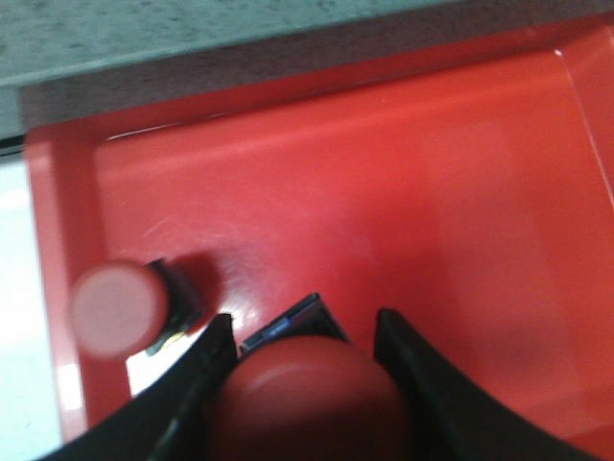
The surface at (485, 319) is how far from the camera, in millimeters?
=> 261 mm
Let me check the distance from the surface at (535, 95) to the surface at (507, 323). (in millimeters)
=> 136 mm
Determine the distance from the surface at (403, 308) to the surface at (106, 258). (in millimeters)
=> 165 mm
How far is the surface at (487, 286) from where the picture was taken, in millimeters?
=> 264 mm
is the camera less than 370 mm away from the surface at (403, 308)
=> yes
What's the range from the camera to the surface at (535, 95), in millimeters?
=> 285 mm
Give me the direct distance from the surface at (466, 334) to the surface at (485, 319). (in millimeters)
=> 14 mm
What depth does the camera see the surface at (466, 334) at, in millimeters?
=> 259 mm
